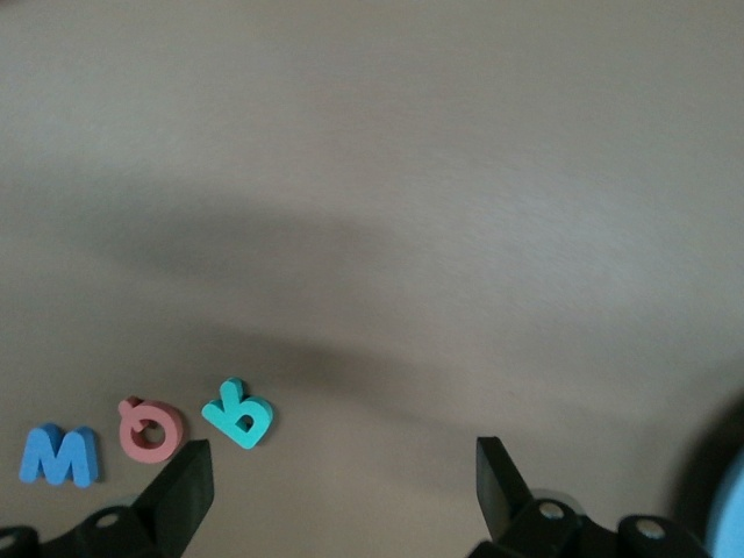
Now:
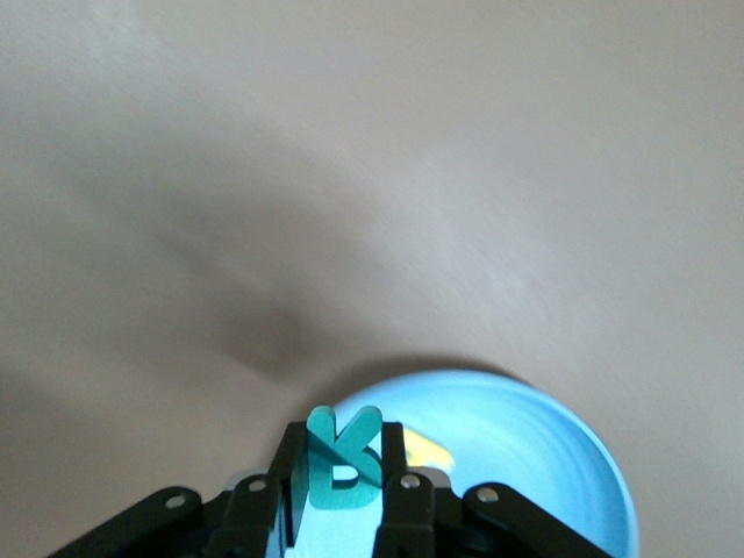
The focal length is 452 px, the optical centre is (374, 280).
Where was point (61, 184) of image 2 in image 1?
[416, 323]
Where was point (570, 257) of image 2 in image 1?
out of view
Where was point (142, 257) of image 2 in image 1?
[506, 365]
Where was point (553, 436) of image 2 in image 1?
out of view
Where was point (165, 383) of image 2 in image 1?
[555, 473]
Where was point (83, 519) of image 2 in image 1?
out of view
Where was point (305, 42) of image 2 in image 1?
[603, 121]
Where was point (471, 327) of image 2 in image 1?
out of view
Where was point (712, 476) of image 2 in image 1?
out of view
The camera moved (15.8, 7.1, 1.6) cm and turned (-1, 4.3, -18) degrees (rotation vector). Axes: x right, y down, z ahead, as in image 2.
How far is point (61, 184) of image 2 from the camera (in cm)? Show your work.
In image 1: (416, 323)
Lens distortion: small
Without the rotation = (416, 323) rotated by (1, -4.3, 18) degrees = (368, 321)
Shift in x = 368 − 61 = 307 px
Pixels from centre = 368 − 374 = -6 px
Depth = (focal length × move right − pixels from centre × move ahead) ÷ shift = (452 × 15.8 − (-6) × 1.6) ÷ 307 = (7141.6 − (-9.6)) ÷ 307 = 7151.2 ÷ 307 = 23.3 cm
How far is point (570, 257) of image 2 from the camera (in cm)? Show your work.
In image 1: out of view, so can't triangulate
Depth ≈ 24.3 cm
